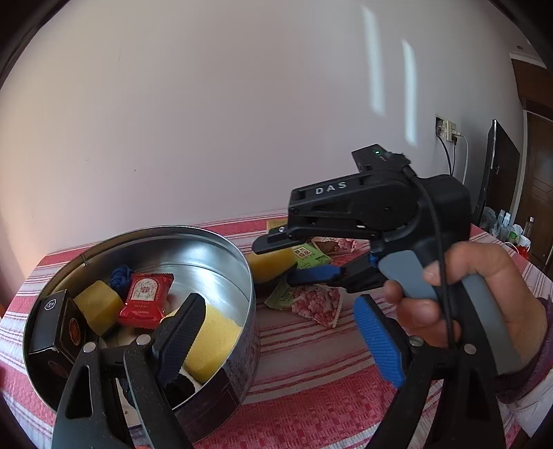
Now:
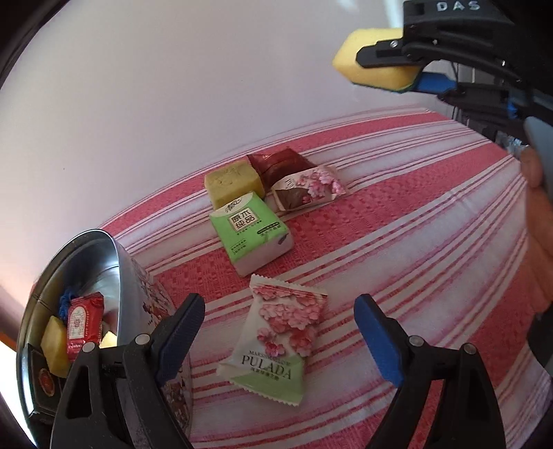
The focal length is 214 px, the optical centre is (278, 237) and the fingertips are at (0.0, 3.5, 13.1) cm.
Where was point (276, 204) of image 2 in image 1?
[318, 249]
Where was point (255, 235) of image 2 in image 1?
[315, 260]
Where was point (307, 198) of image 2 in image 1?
[337, 248]
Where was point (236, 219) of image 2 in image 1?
[298, 252]
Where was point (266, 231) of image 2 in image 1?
[321, 258]
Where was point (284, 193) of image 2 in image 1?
[321, 243]
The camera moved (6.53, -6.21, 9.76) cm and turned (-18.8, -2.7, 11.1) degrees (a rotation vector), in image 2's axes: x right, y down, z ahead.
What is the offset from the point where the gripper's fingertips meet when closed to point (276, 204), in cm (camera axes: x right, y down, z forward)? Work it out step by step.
Match in image 1: (318, 249)
Lens distortion: small
With the camera's turn undone = (318, 249) rotated by (18.8, 2.7, -11.1) degrees = (325, 168)
Disparity in x = 325 - 276 = 49 px
Pixels from centre = 325 - 278 = 47 px
Depth = (focal length * move right - pixels from centre * move ahead) / disparity = (214 * 6.53 - 47 * 9.76) / 49 = (1397.42 - 458.72) / 49 = 938.7 / 49 = 19.2 cm
Right of the camera = (x - centre x) * depth / focal length = (276 - 278) * 19.2 / 214 = -0.2 cm
Down from the camera = (y - centre y) * depth / focal length = (204 - 237) * 19.2 / 214 = -3.0 cm
From the fingertips = (right, down, depth) - fingertips = (-0.2, -3.0, 19.2) - (0.0, 3.5, 13.1) = (-0.2, -6.5, 6.1) cm
Between the fingers? no
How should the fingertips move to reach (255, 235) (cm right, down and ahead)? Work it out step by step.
Match in image 1: (315, 260)
Lens distortion: small
With the camera's turn undone = (315, 260) rotated by (18.8, 2.7, -11.1) degrees = (323, 180)
Disparity in x = 323 - 255 = 68 px
Pixels from centre = 323 - 278 = 45 px
Depth = (focal length * move right - pixels from centre * move ahead) / disparity = (214 * 6.53 - 45 * 9.76) / 68 = (1397.42 - 439.2) / 68 = 958.22 / 68 = 14.1 cm
Right of the camera = (x - centre x) * depth / focal length = (255 - 278) * 14.1 / 214 = -1.5 cm
Down from the camera = (y - centre y) * depth / focal length = (235 - 237) * 14.1 / 214 = -0.1 cm
From the fingertips = (right, down, depth) - fingertips = (-1.5, -0.1, 14.1) - (0.0, 3.5, 13.1) = (-1.5, -3.6, 1.0) cm
Between the fingers? no
